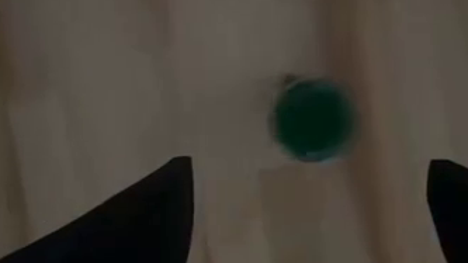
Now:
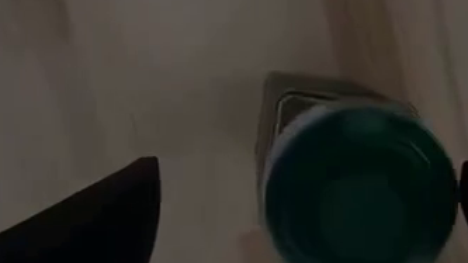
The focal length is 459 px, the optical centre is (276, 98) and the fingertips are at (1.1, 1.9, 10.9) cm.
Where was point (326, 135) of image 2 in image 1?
[302, 89]
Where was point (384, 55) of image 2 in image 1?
[352, 73]
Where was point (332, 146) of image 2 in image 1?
[303, 93]
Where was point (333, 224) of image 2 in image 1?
[303, 126]
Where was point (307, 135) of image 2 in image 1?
[294, 88]
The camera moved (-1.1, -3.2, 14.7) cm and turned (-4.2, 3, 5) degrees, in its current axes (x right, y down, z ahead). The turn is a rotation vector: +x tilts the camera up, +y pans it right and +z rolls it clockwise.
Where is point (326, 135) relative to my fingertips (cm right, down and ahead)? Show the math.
Match in image 1: (302, 89)
Lens distortion: small
Corrected for the turn = (302, 89) rotated by (4.2, -3, -5) degrees = (276, 54)
Shift in y = 54 − 135 = -81 px
Pixels from centre = 54 − 98 = -44 px
Depth = (focal length × move down − pixels from centre × move ahead) / shift = (459 × (-3.2) − (-44) × 14.7) / (-81) = (-1468.8 − (-646.8)) / (-81) = -822 / (-81) = 10.1 cm
Right of the camera = (x − centre x) × depth / focal length = (326 − 276) × 10.1 / 459 = 1.1 cm
Down from the camera = (y − centre y) × depth / focal length = (135 − 98) × 10.1 / 459 = 0.8 cm
Offset = (right, down, depth) − fingertips = (1.1, 0.8, 10.1) − (1.1, 1.9, 10.9) = (0.0, -1.1, -0.8) cm
Would the fingertips close on that exact spot? maybe
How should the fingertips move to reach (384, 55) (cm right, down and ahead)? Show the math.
Match in image 1: (352, 73)
Lens distortion: small
Corrected for the turn = (352, 73) rotated by (4.2, -3, -5) degrees = (324, 34)
Shift in x = 324 − 384 = -60 px
Pixels from centre = 324 − 276 = 48 px
Depth = (focal length × move right − pixels from centre × move ahead) / shift = (459 × (-1.1) − 48 × 14.7) / (-60) = (-504.9 − 705.6) / (-60) = -1210.5 / (-60) = 20.2 cm
Right of the camera = (x − centre x) × depth / focal length = (384 − 276) × 20.2 / 459 = 4.8 cm
Down from the camera = (y − centre y) × depth / focal length = (55 − 98) × 20.2 / 459 = -1.9 cm
Offset = (right, down, depth) − fingertips = (4.8, -1.9, 20.2) − (1.1, 1.9, 10.9) = (3.7, -3.8, 9.3) cm
Would the fingertips close on that exact spot? no
